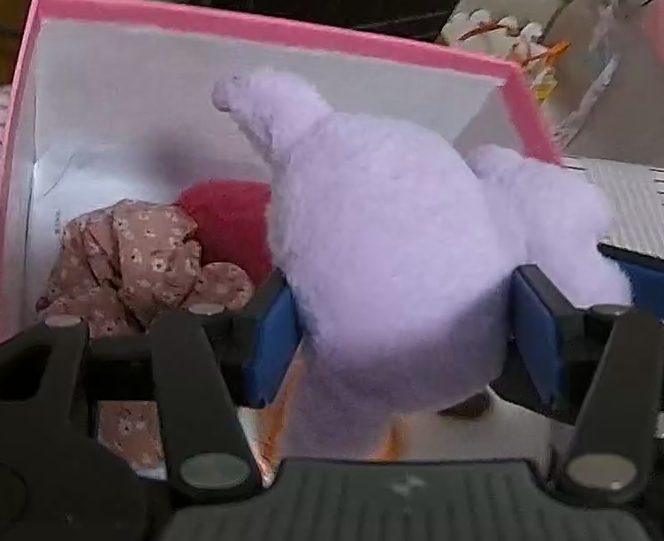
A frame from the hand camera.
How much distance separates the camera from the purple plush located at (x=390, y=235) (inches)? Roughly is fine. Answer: 5 in or so.
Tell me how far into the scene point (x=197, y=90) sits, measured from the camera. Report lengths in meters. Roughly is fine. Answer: About 0.25 m.
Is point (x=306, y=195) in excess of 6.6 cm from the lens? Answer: yes
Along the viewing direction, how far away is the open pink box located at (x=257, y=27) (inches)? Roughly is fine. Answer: I'd say 9 in.
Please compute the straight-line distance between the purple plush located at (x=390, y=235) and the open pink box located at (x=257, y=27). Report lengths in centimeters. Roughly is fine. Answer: ~13 cm
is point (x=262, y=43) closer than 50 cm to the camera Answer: yes
